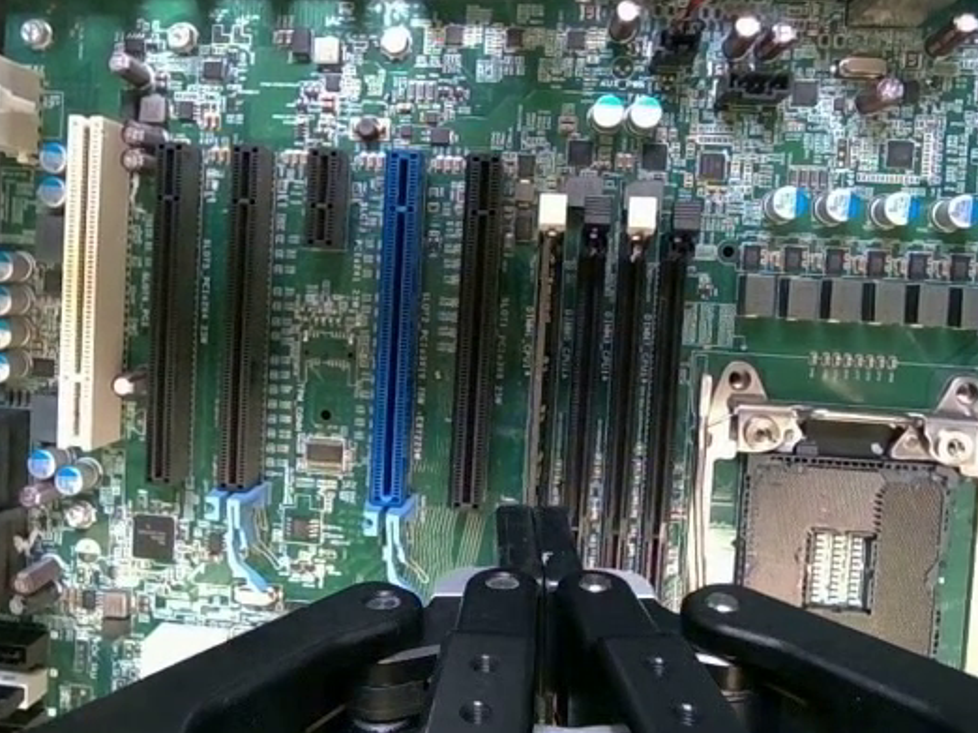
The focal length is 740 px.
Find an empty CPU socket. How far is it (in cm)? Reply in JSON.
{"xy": [847, 542], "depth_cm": 18.5}
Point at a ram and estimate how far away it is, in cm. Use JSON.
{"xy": [548, 364], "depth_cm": 18.9}
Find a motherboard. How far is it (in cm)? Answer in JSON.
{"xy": [343, 385], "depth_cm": 19.7}
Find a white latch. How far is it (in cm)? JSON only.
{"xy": [555, 210], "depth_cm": 17.6}
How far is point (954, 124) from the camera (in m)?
0.182
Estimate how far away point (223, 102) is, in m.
0.197
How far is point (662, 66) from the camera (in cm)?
18.6
